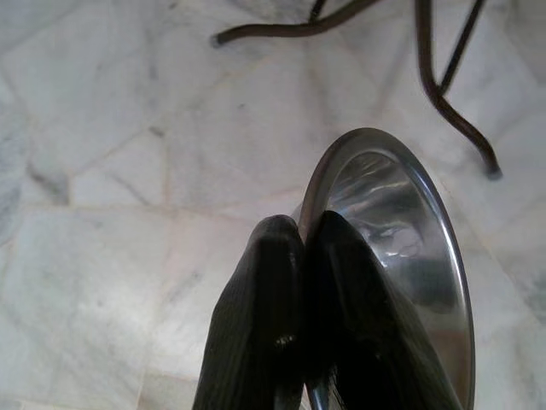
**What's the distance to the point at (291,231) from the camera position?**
8.0 cm.

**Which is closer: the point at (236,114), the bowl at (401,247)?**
The bowl at (401,247).

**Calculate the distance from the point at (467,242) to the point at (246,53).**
63.3 cm.

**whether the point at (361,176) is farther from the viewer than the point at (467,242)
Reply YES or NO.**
NO.

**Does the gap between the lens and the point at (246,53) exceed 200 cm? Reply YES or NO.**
NO.

